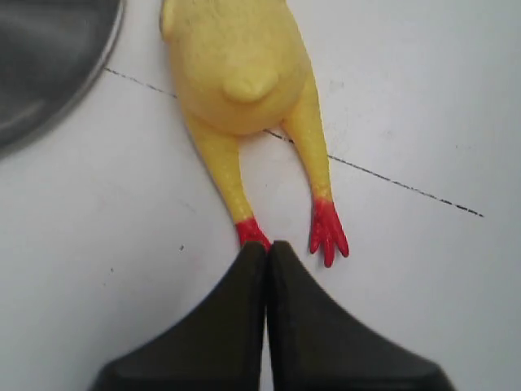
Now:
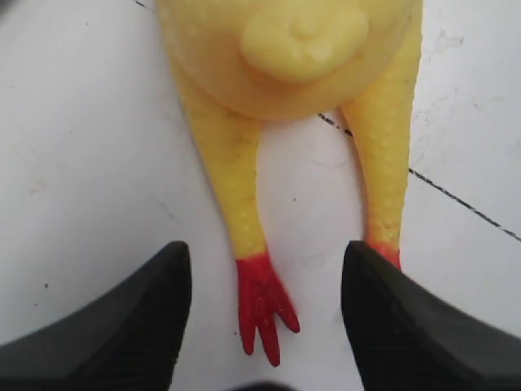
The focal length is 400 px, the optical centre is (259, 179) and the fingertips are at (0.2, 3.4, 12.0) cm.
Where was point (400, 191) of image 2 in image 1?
[324, 165]
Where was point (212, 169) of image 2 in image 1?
[214, 170]
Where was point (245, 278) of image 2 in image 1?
[242, 233]
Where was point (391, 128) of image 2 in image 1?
[311, 130]
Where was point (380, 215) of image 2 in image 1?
[317, 182]
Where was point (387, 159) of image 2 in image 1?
[313, 148]
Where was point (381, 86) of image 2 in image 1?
[299, 109]
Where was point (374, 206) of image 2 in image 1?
[313, 178]
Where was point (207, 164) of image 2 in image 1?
[211, 167]
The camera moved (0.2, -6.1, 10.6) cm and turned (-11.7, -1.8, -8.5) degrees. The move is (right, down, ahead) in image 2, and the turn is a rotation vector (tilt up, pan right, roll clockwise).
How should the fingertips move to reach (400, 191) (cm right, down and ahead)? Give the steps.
In image 1: (324, 165)
Lens distortion: small
Without the rotation = (324, 165) rotated by (11.7, 1.8, 8.5) degrees = (346, 93)
Parallax in y = 93 − 191 = -98 px
Pixels from centre = 93 − 179 = -86 px
Depth = (focal length × move down − pixels from centre × move ahead) ÷ parallax = (400 × (-6.1) − (-86) × 10.6) ÷ (-98) = (-2440 − (-911.6)) ÷ (-98) = -1528.4 ÷ (-98) = 15.6 cm
Right of the camera = (x − centre x) × depth ÷ focal length = (400 − 259) × 15.6 ÷ 400 = 5.5 cm
Down from the camera = (y − centre y) × depth ÷ focal length = (191 − 179) × 15.6 ÷ 400 = 0.5 cm
Offset = (right, down, depth) − fingertips = (5.5, 0.5, 15.6) − (0.2, 3.4, 12.0) = (5.3, -2.9, 3.6) cm
Between the fingers? no
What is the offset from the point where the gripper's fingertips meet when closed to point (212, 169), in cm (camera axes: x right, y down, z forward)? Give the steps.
In image 1: (214, 170)
Lens distortion: small
Without the rotation = (214, 170) rotated by (11.7, 1.8, 8.5) degrees = (234, 81)
Parallax in y = 81 − 169 = -88 px
Pixels from centre = 81 − 179 = -98 px
Depth = (focal length × move down − pixels from centre × move ahead) ÷ parallax = (400 × (-6.1) − (-98) × 10.6) ÷ (-88) = (-2440 − (-1038.8)) ÷ (-88) = -1401.2 ÷ (-88) = 15.9 cm
Right of the camera = (x − centre x) × depth ÷ focal length = (212 − 259) × 15.9 ÷ 400 = -1.9 cm
Down from the camera = (y − centre y) × depth ÷ focal length = (169 − 179) × 15.9 ÷ 400 = -0.4 cm
Offset = (right, down, depth) − fingertips = (-1.9, -0.4, 15.9) − (0.2, 3.4, 12.0) = (-2.1, -3.8, 3.9) cm
Between the fingers? no
